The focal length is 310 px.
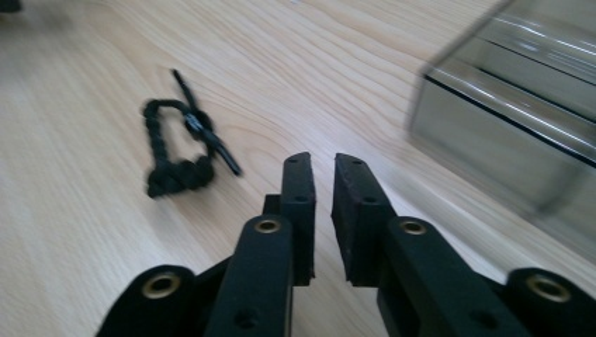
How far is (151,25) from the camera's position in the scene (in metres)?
0.230

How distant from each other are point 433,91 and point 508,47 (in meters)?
0.059

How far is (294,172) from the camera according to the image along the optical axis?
0.285 feet

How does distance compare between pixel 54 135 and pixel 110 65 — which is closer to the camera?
pixel 54 135

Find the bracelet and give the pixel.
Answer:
[179, 150]

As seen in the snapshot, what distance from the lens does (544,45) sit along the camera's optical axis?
0.579 feet

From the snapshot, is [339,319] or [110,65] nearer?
[339,319]

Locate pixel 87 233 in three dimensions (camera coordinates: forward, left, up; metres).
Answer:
(0.142, 0.098, -0.031)

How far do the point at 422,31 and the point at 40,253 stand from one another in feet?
0.795

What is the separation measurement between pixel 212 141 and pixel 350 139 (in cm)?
7.0

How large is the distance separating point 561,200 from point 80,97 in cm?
26.5

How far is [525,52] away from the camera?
175mm

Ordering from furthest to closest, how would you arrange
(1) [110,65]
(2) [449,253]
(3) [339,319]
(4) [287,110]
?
(1) [110,65], (4) [287,110], (3) [339,319], (2) [449,253]

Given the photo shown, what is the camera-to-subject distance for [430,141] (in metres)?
0.150

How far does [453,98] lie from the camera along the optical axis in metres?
0.163

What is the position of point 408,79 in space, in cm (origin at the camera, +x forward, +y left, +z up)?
(17.5, -6.4, 5.1)

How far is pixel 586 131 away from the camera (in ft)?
0.472

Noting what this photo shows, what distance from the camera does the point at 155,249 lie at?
0.134 m
